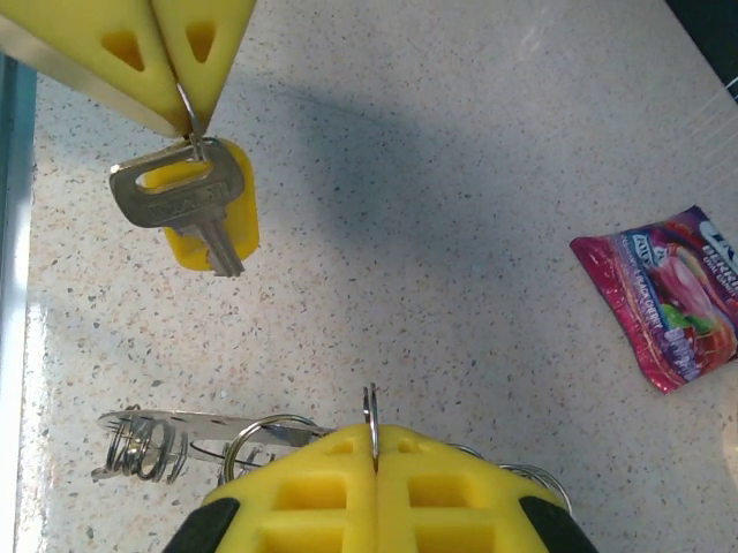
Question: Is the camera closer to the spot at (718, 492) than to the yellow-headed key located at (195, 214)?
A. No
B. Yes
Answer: A. No

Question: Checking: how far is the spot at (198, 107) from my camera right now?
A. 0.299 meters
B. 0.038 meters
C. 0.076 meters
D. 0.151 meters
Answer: C. 0.076 meters

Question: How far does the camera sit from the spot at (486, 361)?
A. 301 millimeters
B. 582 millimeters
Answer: A. 301 millimeters

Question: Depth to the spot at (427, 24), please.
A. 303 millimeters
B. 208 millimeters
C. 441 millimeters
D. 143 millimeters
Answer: C. 441 millimeters

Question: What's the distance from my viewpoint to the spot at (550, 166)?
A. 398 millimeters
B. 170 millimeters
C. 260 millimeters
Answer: A. 398 millimeters

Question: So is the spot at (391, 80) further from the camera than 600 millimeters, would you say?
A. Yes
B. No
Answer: B. No

